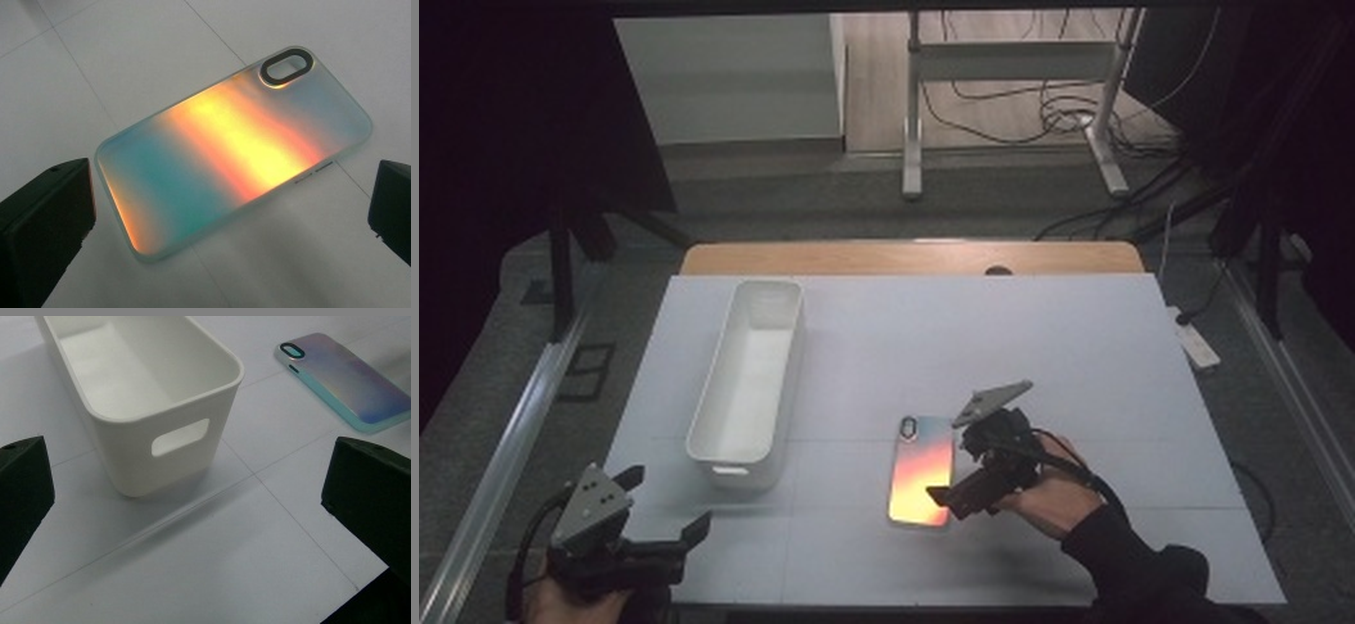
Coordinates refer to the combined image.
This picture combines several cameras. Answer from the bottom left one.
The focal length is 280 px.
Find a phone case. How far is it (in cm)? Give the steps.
Location: (347, 379)
Opposite edges: (291, 340), (396, 424)
Span in pixels = sqrt((396 - 291)**2 + (424 - 340)**2) = 134 px
Real span ~ 14.5 cm
Distance from the camera = focal length * real span / span in pixels = 280 * 14.5 / 134 = 30.3 cm
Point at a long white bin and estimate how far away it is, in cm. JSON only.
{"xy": [141, 454], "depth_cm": 16.8}
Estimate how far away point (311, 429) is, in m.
0.267
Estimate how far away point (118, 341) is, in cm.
34.2
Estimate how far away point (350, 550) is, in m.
0.201
